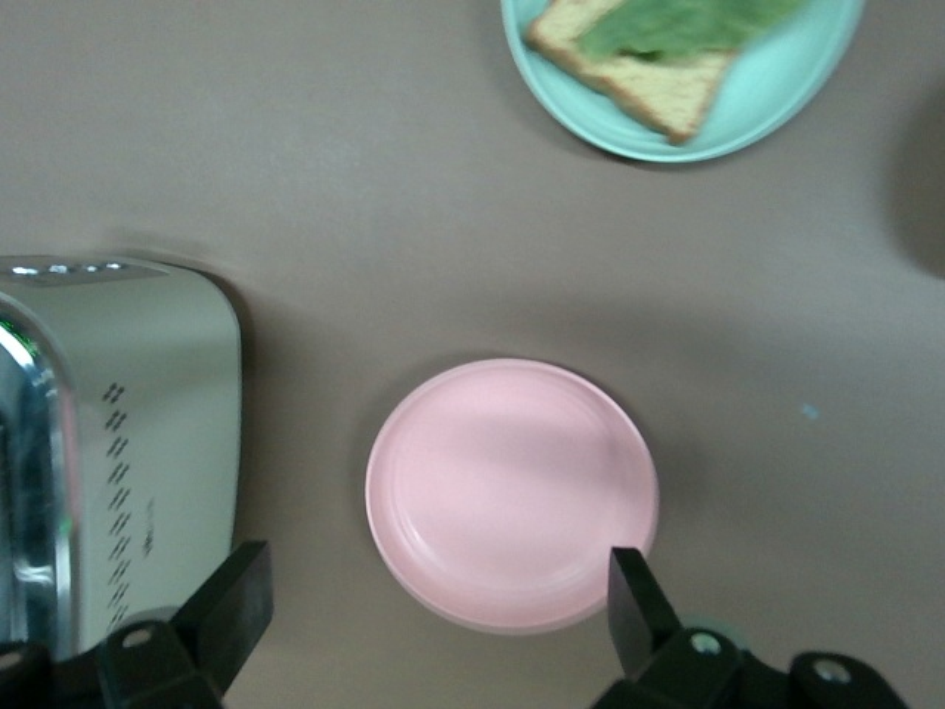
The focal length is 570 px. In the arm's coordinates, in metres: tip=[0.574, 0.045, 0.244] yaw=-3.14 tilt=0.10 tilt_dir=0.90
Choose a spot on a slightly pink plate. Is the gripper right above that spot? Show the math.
Slightly pink plate: at (510, 471)
Where the gripper would land: (483, 394)
Offset right in the image ≈ 0.018 m
Offset up in the image ≈ -0.058 m
Image right, in the arm's axes = (cos(yaw), sin(yaw)) = (cos(-3.14), sin(-3.14)) = (-1.000, -0.002)
Image up, in the arm's axes = (-sin(yaw), cos(yaw)) = (0.002, -1.000)
Move = offset right × image right + offset up × image up = 0.018 × (-1.000, -0.002) + (-0.058) × (0.002, -1.000) = (-0.018, 0.058) m
Goal = tip + move = (0.574, 0.045) + (-0.018, 0.058) = (0.556, 0.103) m
Distance to move = √((-0.018)² + 0.058²) = 0.061 m
Lined up (within 0.02 m)? 0.061 ≥ 0.02, so no
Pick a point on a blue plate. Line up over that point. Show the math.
Blue plate: at (778, 73)
Where the gripper would land: (483, 394)
Offset right in the image ≈ 0.181 m
Offset up in the image ≈ 0.198 m
Image right, in the arm's axes = (cos(yaw), sin(yaw)) = (cos(-3.14), sin(-3.14)) = (-1.000, -0.002)
Image up, in the arm's axes = (-sin(yaw), cos(yaw)) = (0.002, -1.000)
Move = offset right × image right + offset up × image up = 0.181 × (-1.000, -0.002) + 0.198 × (0.002, -1.000) = (-0.181, -0.198) m
Goal = tip + move = (0.574, 0.045) + (-0.181, -0.198) = (0.393, -0.153) m
Distance to move = √((-0.181)² + (-0.198)²) = 0.268 m
Lined up before the move (within 0.02 m)? 0.268 ≥ 0.02, so no
